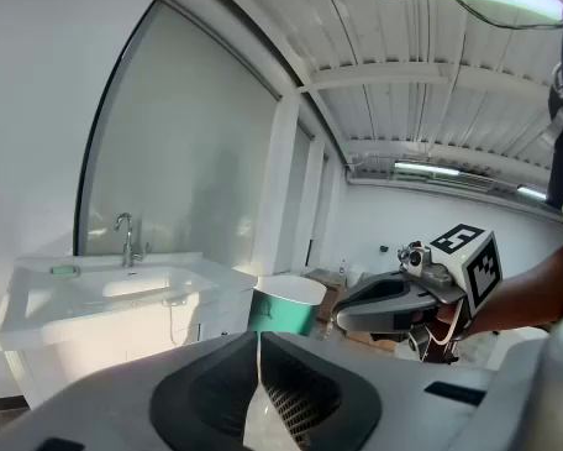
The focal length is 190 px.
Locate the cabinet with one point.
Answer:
[90, 358]

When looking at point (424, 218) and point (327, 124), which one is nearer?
point (327, 124)

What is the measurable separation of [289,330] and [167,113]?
1.536 metres

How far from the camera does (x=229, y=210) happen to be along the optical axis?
149.5 cm

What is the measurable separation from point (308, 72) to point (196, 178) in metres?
1.666

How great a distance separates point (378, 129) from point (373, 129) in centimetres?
7.9

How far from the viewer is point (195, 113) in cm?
107.2

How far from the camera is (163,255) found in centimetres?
87.3

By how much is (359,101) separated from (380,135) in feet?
3.217

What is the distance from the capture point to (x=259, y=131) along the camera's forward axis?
1.728 m

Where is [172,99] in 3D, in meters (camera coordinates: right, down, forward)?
(-0.629, -0.783, 0.903)

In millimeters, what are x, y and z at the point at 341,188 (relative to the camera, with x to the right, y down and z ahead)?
(1361, -843, 4204)

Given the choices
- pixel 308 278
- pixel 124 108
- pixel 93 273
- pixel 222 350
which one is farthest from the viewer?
pixel 308 278

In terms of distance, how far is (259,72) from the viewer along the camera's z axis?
1.570 meters

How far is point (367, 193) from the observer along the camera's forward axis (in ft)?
14.243

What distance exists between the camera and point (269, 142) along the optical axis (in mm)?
1904

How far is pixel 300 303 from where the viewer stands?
104.8 cm

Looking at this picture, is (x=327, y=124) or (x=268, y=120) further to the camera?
(x=327, y=124)
